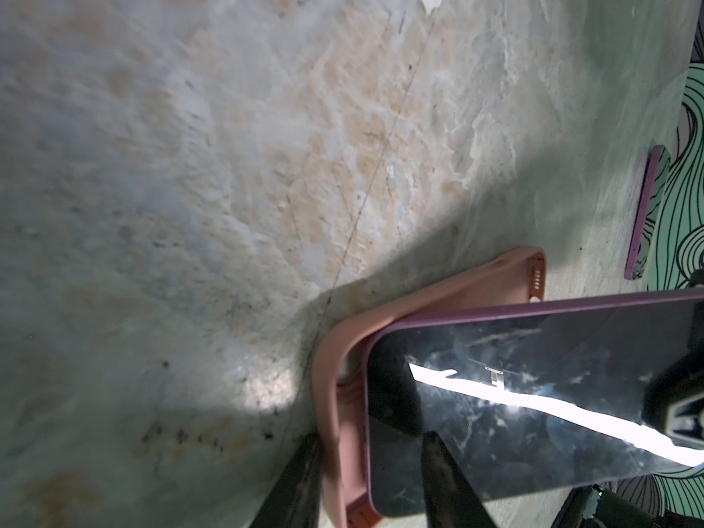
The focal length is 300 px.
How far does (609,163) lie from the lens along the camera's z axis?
24.4cm

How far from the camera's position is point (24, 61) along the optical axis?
0.052m

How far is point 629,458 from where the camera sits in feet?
0.359

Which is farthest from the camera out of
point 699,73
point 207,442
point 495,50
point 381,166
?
point 699,73

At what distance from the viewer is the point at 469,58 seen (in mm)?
116

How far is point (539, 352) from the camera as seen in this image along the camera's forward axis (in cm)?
9.6

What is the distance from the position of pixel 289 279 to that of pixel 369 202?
0.034m

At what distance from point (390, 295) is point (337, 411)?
40 millimetres

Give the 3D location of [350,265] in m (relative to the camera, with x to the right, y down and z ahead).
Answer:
(0.000, 0.001, 0.095)

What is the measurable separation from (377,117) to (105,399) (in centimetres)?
9.3

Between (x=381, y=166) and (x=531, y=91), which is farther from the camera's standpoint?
(x=531, y=91)

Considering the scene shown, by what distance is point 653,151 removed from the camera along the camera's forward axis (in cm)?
32.3

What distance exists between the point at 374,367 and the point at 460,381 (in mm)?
29

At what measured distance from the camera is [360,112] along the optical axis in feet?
0.294

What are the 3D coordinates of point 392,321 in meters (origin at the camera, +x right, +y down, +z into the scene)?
(0.013, 0.017, 0.091)

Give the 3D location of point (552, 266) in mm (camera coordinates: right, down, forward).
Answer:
(137, 2, 198)

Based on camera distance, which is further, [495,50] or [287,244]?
[495,50]

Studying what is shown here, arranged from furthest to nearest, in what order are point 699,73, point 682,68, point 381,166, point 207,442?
1. point 699,73
2. point 682,68
3. point 381,166
4. point 207,442

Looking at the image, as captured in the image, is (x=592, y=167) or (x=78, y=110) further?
(x=592, y=167)

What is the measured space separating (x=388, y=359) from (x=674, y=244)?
2.205ft

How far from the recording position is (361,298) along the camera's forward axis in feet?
0.326

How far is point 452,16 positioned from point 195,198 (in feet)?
0.347

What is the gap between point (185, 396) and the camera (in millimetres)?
71
